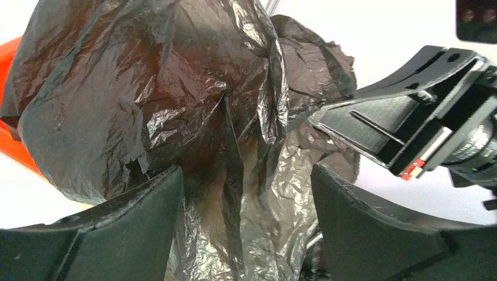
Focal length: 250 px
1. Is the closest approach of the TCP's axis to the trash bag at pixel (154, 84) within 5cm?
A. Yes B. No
B
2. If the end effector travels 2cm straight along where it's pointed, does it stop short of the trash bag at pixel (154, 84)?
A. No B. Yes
B
